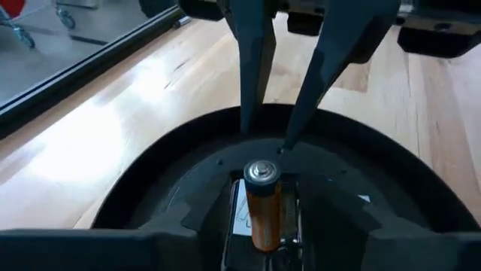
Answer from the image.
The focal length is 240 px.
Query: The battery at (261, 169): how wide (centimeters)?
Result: About 1.4 centimeters.
